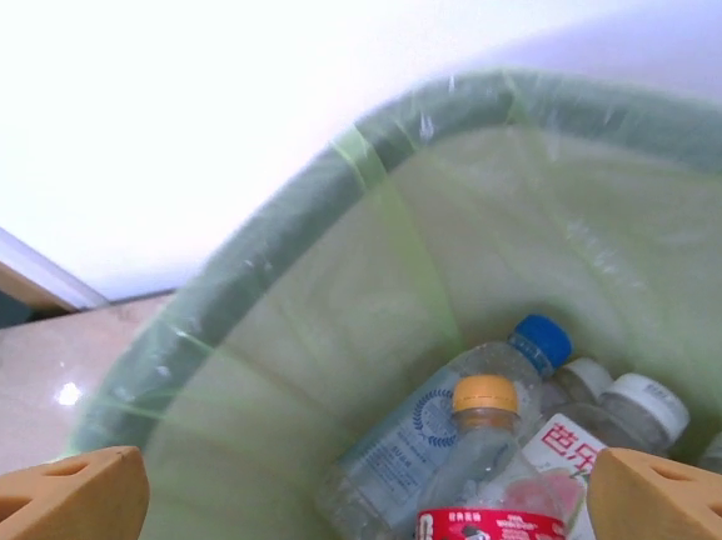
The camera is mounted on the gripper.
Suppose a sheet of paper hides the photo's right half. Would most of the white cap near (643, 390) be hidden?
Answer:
yes
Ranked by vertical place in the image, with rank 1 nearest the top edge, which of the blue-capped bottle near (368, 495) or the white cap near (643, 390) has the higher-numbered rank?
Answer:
the blue-capped bottle
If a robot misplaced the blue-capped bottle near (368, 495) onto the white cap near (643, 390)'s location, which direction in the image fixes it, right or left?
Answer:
left
